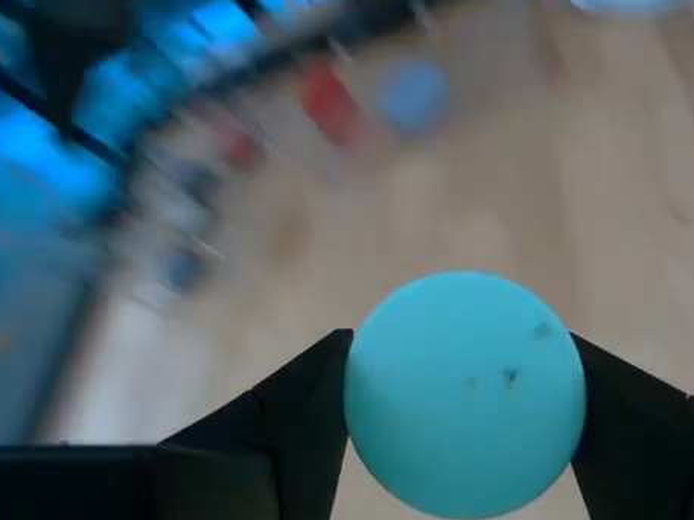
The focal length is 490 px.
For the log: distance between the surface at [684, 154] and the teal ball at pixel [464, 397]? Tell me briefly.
Around 31.5 cm.

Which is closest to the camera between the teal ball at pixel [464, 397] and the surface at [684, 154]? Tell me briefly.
Should be the teal ball at pixel [464, 397].

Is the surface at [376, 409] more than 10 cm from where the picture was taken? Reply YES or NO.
NO

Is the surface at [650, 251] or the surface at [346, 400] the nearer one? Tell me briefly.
The surface at [346, 400], I think.

